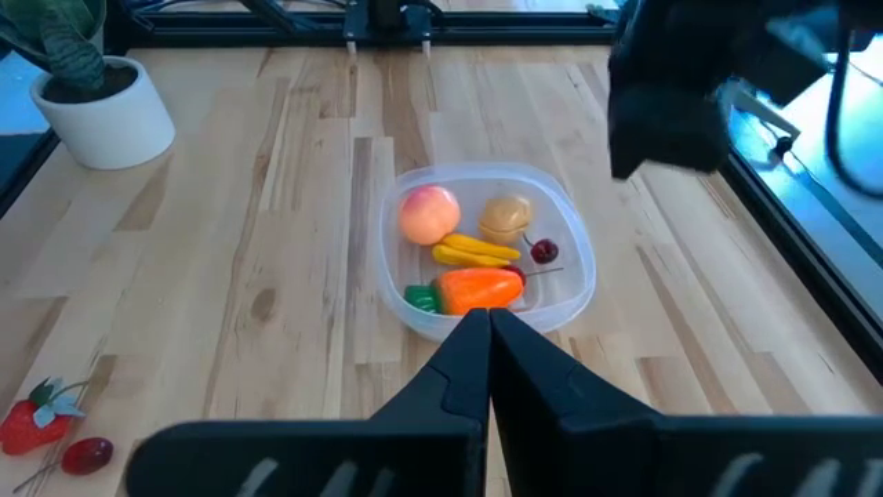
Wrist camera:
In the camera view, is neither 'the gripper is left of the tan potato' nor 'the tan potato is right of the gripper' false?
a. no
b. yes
b.
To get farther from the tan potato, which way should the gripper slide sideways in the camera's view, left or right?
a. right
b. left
b.
